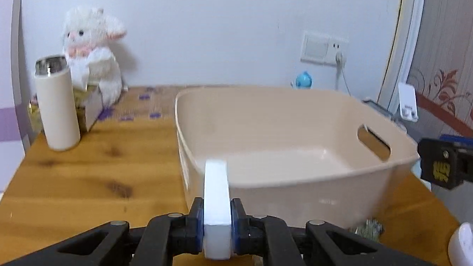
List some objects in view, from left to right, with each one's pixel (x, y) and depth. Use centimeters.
- white tumbler bottle: [53, 80], 33.1 cm
- white plush sheep: [87, 31], 47.1 cm
- yellow box: [88, 104], 44.9 cm
- beige plastic storage bin: [298, 157], 43.5 cm
- small blue figurine: [304, 80], 67.5 cm
- white wall socket: [317, 48], 71.5 cm

